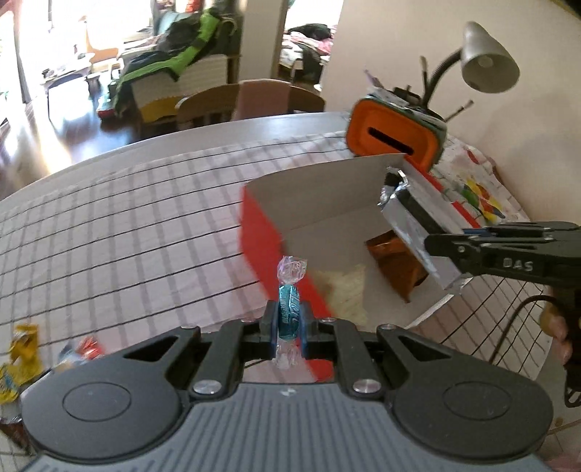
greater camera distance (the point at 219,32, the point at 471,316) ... the point at 219,32
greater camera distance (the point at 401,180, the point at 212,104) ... the point at 212,104
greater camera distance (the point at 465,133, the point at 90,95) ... the point at 90,95
